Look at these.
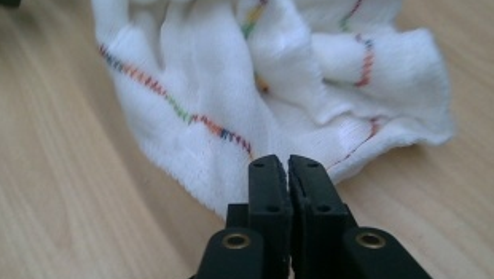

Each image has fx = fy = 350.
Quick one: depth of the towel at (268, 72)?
13.0 centimetres.
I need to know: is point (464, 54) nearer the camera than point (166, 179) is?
Nope.
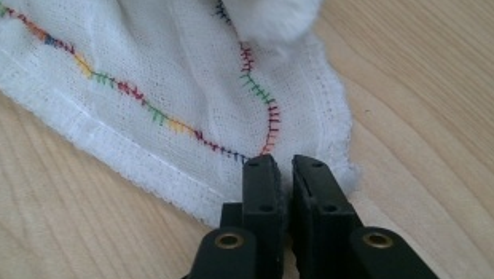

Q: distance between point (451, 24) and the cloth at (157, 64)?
12.8 centimetres.
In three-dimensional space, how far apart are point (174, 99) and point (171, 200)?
2.9 centimetres.
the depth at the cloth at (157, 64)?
10.6 centimetres.
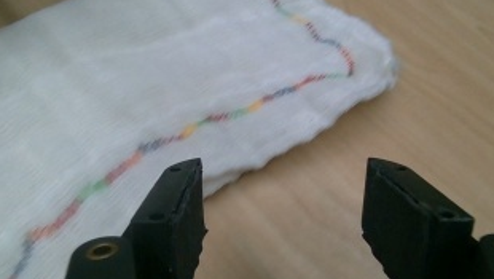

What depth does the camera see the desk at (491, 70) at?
21.6 centimetres.
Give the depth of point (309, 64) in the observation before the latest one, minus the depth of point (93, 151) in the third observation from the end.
-4.1 centimetres.
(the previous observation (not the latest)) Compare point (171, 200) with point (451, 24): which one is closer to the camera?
Point (171, 200).
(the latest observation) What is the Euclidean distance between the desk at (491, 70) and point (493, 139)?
5.4 centimetres.
